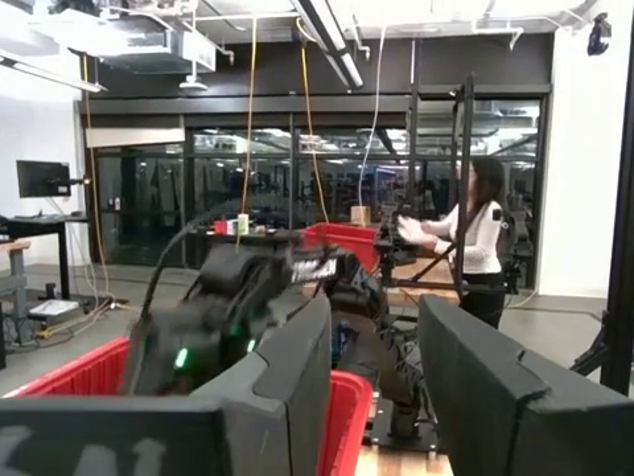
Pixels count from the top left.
> What's the camera's distance to the surface at (192, 117)? Report lengths in metres.
5.19
> From where this photo was taken, how far away is the person located at (481, 232)? Report lengths in metres.
2.21
> The surface at (477, 267) — depth? Report lengths in metres.
2.22
> Can you tell how far the surface at (534, 79) is from the camera? Report lengths in metres.
4.51
> Say how far the surface at (455, 72) is from the person located at (481, 232). Report lengths in metres.
3.11
> Distance, the surface at (400, 302) to the surface at (534, 79)? Report lengths in metres.
3.74
> The surface at (211, 132) or the surface at (400, 302), which one's closer?
surface at (400, 302)
> So how far away from us is the surface at (369, 95) in this picture? Report lengths in metres.
4.85
